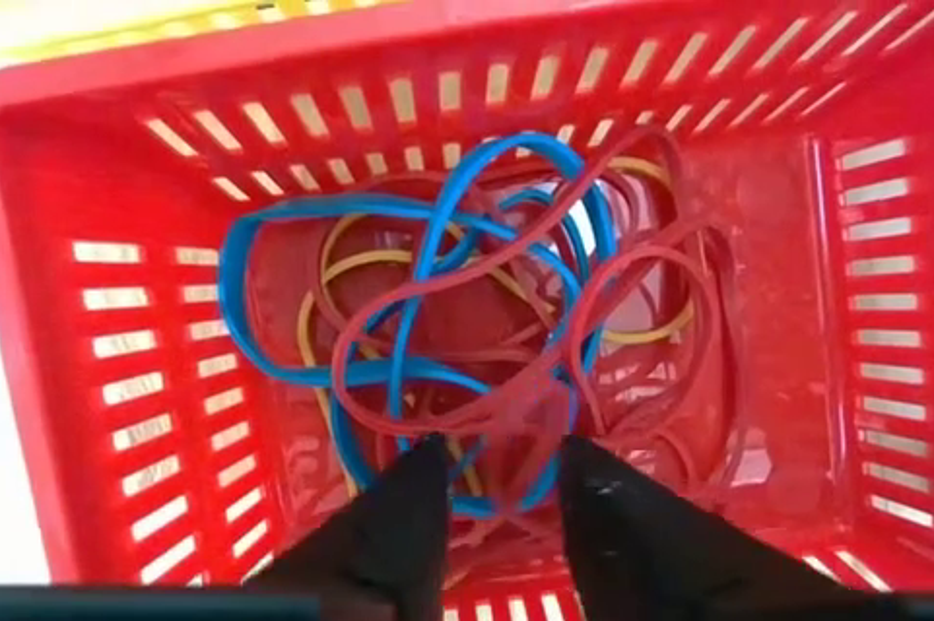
fingertip aim correction toward the red basket @ (865, 113) ... 67 millimeters right, 56 millimeters up.
end effector approach offset of the red basket @ (865, 113) ... 28 millimeters.
